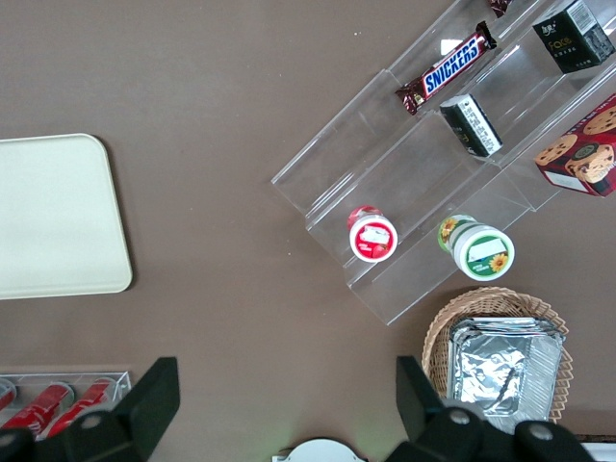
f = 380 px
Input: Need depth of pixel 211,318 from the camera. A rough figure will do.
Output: 64 centimetres
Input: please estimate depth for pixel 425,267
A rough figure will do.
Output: 56 centimetres
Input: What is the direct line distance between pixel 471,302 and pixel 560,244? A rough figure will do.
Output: 17 centimetres
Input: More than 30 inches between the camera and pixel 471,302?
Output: nope
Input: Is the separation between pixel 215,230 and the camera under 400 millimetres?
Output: nope
